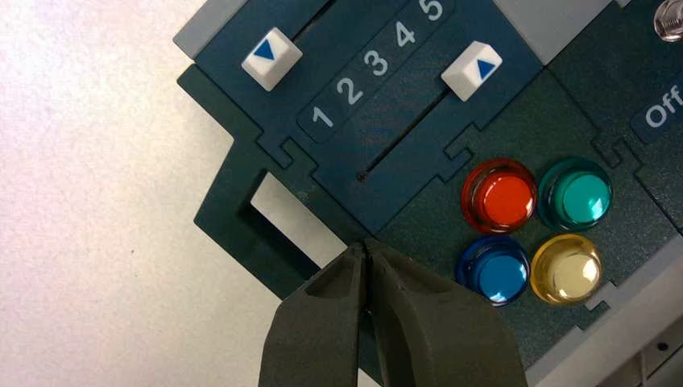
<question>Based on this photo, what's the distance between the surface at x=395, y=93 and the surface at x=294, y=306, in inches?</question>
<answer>approximately 4 inches</answer>
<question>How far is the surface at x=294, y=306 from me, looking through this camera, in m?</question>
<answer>approximately 0.08 meters</answer>
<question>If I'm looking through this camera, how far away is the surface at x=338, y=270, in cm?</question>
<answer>approximately 11 centimeters</answer>
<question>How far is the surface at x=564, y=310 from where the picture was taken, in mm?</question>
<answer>approximately 164 millimeters</answer>
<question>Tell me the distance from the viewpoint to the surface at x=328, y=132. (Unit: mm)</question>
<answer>approximately 143 millimeters</answer>
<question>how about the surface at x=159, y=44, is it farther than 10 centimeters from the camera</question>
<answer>yes</answer>
